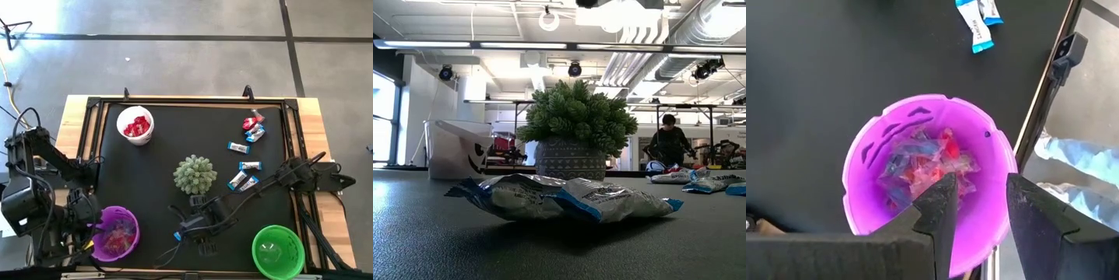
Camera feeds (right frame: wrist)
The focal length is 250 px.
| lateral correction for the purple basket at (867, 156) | Left. |
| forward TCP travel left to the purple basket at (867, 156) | 6.4 in. |
